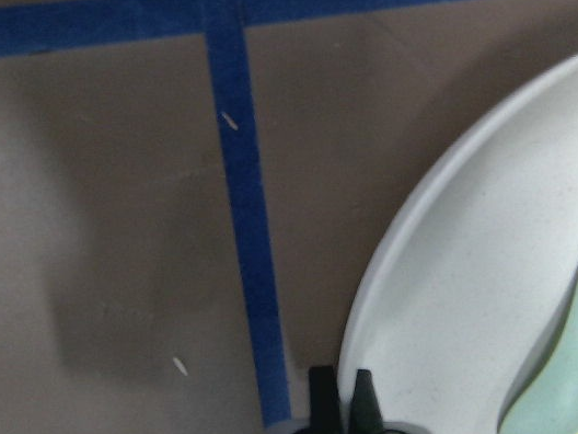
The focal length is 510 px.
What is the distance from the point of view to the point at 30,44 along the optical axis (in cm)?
11.8

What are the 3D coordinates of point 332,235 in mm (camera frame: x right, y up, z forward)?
(13, -6, 157)

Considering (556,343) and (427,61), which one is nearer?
(427,61)

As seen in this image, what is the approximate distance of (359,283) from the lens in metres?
0.17

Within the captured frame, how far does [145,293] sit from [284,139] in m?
0.06

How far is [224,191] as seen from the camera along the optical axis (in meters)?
0.14

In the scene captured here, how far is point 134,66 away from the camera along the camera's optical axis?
125 millimetres

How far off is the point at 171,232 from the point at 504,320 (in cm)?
11.4

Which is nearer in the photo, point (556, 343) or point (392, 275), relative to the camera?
point (392, 275)

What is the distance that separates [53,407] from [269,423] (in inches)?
2.72

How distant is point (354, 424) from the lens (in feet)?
0.41

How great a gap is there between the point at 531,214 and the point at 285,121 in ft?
0.27

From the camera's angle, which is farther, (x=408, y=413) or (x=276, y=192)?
(x=408, y=413)

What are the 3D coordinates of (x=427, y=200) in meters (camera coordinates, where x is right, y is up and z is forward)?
(0.041, 0.005, 0.151)

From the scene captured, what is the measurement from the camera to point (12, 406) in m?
0.14

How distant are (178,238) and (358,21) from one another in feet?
0.25

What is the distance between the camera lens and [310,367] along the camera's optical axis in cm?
15.7

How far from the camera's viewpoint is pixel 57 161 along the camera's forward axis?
126 millimetres

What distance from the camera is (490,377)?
6.92 inches

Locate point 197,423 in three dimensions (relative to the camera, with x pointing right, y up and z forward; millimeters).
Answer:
(-30, -67, 163)

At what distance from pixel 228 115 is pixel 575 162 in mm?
107
